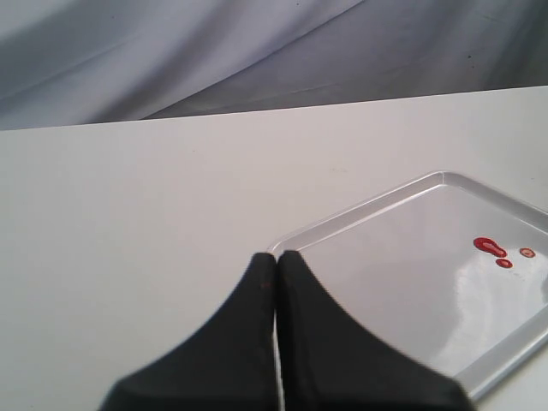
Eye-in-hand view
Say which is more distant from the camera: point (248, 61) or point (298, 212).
Point (248, 61)
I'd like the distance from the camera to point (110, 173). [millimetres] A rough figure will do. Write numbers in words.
Five hundred fifty millimetres
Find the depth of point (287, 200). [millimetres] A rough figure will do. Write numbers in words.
Four hundred seventy-four millimetres
